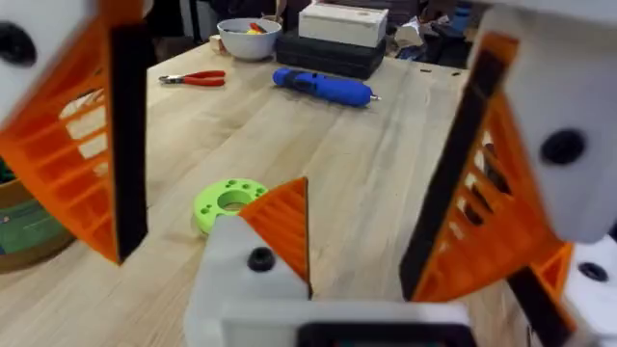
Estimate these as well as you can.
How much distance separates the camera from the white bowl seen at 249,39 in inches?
~31.1 inches
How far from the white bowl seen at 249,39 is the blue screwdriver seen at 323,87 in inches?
~9.7 inches
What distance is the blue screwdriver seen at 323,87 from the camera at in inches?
~26.2 inches
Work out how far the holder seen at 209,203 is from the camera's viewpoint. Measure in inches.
~15.5 inches
